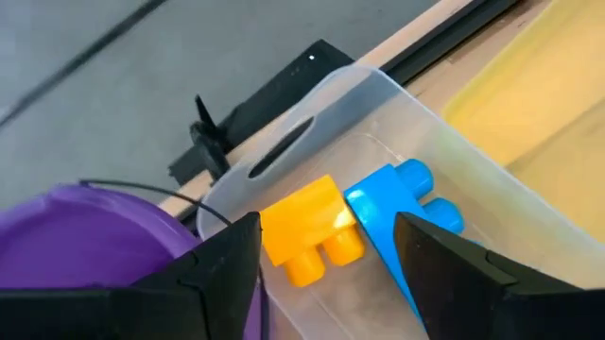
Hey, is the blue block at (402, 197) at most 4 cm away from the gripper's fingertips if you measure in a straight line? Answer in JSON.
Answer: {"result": false}
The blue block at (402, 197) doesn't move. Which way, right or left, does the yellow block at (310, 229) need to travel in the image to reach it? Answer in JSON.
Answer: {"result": "right"}
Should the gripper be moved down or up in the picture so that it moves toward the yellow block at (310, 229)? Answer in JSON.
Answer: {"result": "down"}
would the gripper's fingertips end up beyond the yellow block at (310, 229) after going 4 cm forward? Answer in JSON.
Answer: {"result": false}
